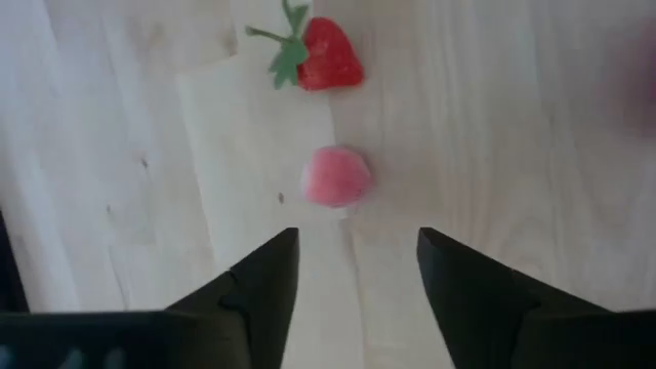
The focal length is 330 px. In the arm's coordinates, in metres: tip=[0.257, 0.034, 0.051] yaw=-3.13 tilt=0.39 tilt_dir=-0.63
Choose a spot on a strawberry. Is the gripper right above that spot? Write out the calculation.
Strawberry: at (315, 63)
Spot straight below the gripper: (390, 210)
Error right in the picture ≈ -0.029 m
Error up in the picture ≈ 0.068 m
Picture right, in the arm's axes = (cos(yaw), sin(yaw)) = (cos(-3.13), sin(-3.13)) = (-1.000, -0.012)
Picture up, in the arm's axes = (-sin(yaw), cos(yaw)) = (0.012, -1.000)
Move = error right × picture right + error up × picture up = -0.029 × (-1.000, -0.012) + 0.068 × (0.012, -1.000) = (0.030, -0.068) m
New position = tip + move = (0.257, 0.034) + (0.030, -0.068) = (0.287, -0.034) m
Length of the move = √(0.030² + (-0.068)²) = 0.074 m
Lined up (within 0.02 m)? 0.074 ≥ 0.02, so no
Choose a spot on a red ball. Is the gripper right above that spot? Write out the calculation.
Red ball: at (335, 180)
Spot straight below the gripper: (390, 210)
Error right in the picture ≈ -0.022 m
Error up in the picture ≈ 0.017 m
Picture right, in the arm's axes = (cos(yaw), sin(yaw)) = (cos(-3.13), sin(-3.13)) = (-1.000, -0.012)
Picture up, in the arm's axes = (-sin(yaw), cos(yaw)) = (0.012, -1.000)
Move = error right × picture right + error up × picture up = -0.022 × (-1.000, -0.012) + 0.017 × (0.012, -1.000) = (0.022, -0.017) m
New position = tip + move = (0.257, 0.034) + (0.022, -0.017) = (0.279, 0.017) m
Length of the move = √(0.022² + (-0.017)²) = 0.028 m
Lined up (within 0.02 m)? 0.028 ≥ 0.02, so no
